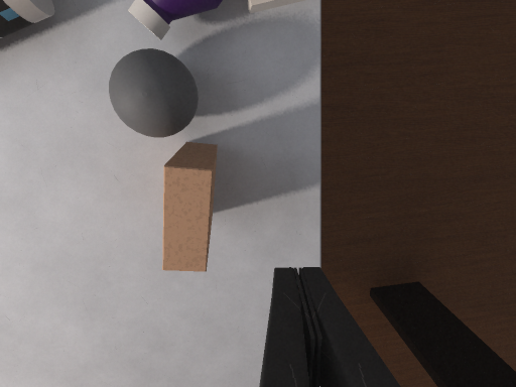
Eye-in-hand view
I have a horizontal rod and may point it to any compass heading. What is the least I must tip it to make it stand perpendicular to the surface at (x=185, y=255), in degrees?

90°

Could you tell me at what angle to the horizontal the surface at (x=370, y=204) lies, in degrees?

0°

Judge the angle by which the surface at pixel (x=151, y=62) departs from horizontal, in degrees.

41°

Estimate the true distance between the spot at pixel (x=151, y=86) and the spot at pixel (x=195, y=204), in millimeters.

95 mm

